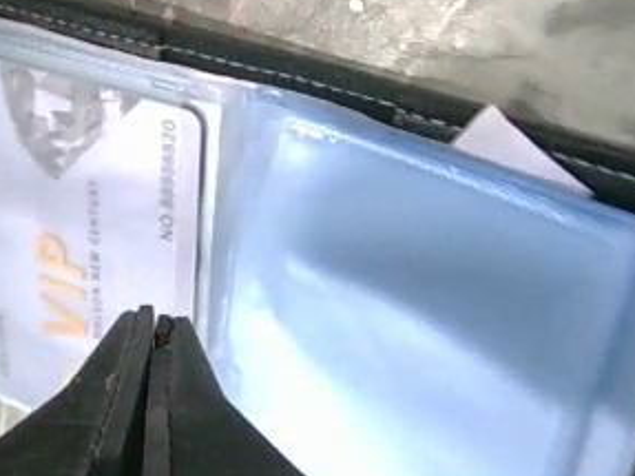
What's the difference between how far the spot at x=268, y=226 is and how far the spot at x=155, y=330 is from the camera?
A) 0.3 inches B) 2.7 inches C) 1.3 inches D) 0.6 inches
C
What's the difference between how far the spot at x=113, y=271 is and how far the spot at x=536, y=333 is from the camera?
A) 2.6 inches B) 1.5 inches
B
What's the difference between how far the spot at x=36, y=375 is and how far the spot at x=370, y=406 is from the camera?
A) 2.8 inches B) 1.8 inches C) 1.1 inches
B
